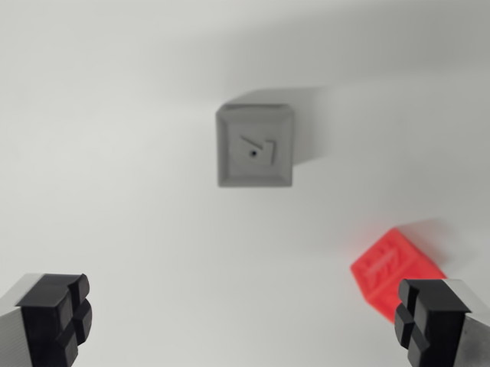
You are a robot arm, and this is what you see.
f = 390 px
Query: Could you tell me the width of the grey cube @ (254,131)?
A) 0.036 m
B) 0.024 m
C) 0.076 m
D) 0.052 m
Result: D
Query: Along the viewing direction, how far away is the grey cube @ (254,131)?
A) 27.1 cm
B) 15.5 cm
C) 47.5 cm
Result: A
